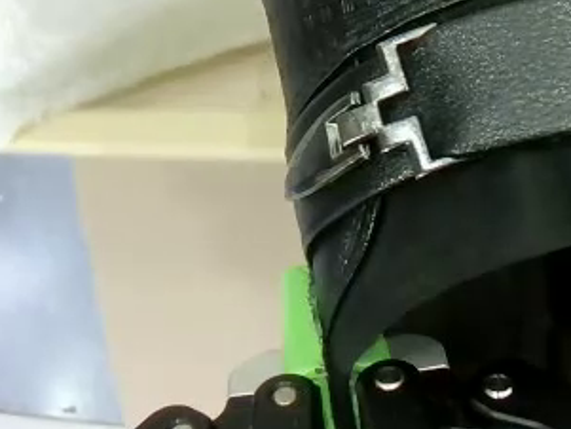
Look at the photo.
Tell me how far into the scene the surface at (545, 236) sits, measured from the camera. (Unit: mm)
99 mm
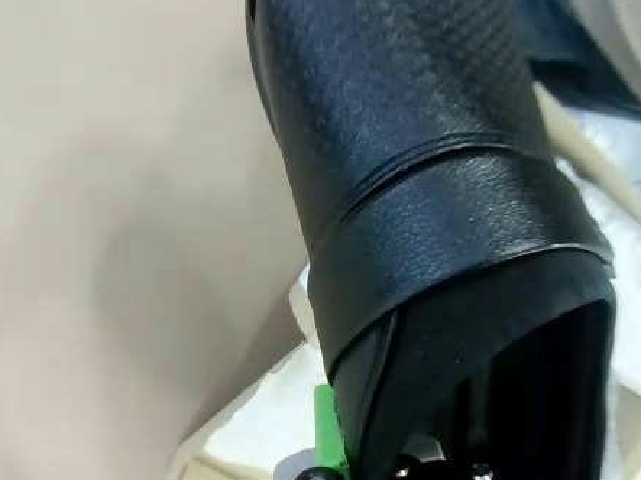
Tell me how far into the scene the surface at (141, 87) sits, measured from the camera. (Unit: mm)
372 mm
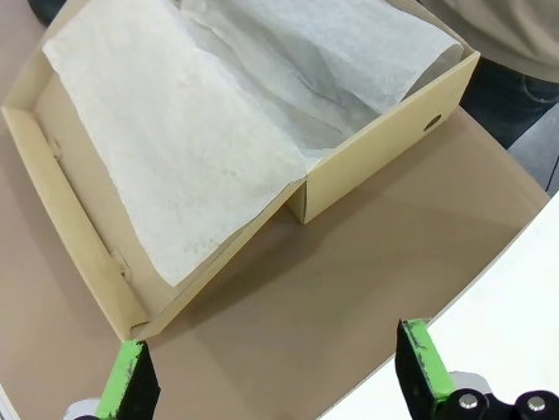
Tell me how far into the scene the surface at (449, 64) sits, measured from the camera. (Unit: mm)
406 mm
